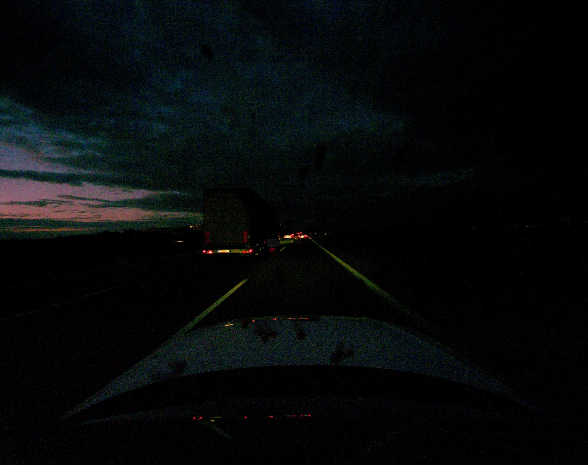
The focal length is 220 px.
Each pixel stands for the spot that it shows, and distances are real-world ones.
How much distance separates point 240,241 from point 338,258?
5571mm

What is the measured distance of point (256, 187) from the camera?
1046cm

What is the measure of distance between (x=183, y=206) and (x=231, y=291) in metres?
6.50

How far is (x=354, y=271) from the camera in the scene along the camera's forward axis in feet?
27.5

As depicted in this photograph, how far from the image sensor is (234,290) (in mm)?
5878

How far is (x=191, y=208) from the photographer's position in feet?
34.5

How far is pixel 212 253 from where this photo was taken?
418 inches

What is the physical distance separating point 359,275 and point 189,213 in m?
8.14

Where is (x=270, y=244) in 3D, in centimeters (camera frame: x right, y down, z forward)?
(-265, 128, 2120)

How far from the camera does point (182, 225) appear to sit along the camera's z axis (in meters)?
10.4

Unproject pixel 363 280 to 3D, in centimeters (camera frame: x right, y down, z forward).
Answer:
(205, 150, 685)

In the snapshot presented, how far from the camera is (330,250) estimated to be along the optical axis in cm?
1792

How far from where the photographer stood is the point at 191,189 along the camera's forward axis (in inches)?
414

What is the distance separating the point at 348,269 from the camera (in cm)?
875

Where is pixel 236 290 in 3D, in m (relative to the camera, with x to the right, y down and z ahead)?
(-1.65, 1.58, 5.91)
